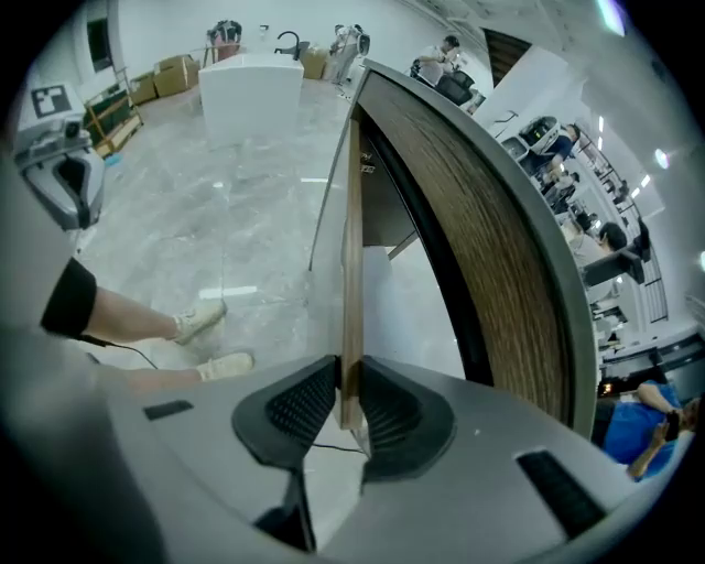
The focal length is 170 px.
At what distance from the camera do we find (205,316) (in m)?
0.580

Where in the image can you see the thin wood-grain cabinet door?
(349, 275)

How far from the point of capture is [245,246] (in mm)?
750

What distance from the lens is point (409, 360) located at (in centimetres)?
57.4

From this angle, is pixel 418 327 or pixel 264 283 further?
pixel 418 327

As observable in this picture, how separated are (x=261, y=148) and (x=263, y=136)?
0.665 ft

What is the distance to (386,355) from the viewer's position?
0.559 m

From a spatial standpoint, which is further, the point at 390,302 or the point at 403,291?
the point at 403,291

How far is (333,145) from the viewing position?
1.246 meters

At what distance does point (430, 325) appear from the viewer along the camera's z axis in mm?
895

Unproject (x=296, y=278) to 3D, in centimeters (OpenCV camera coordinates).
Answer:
(-25.5, 1.2, 77.8)

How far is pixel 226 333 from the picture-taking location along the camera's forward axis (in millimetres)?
599

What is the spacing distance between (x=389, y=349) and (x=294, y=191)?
3.314 feet

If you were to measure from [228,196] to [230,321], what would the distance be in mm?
717

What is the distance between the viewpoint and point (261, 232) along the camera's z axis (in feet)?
2.618

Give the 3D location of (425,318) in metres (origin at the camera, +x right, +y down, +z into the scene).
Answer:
(0.437, 0.251, 0.901)

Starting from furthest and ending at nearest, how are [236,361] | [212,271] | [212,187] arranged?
[212,187] → [212,271] → [236,361]

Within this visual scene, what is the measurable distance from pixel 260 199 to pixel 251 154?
49.5cm
